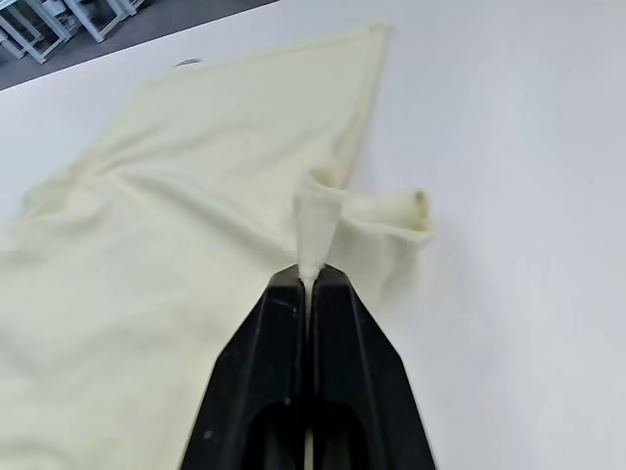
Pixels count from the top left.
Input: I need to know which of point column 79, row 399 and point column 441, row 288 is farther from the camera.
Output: Point column 79, row 399
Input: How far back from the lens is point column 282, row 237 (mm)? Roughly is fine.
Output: About 174 mm
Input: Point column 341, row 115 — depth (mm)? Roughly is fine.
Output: About 230 mm
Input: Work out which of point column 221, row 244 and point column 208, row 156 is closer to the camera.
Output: Point column 221, row 244
